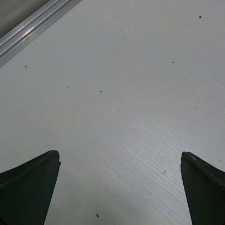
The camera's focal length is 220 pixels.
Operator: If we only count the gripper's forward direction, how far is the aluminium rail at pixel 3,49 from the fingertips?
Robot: 0.217m.
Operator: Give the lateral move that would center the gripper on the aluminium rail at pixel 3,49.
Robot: 0.181m to the left.
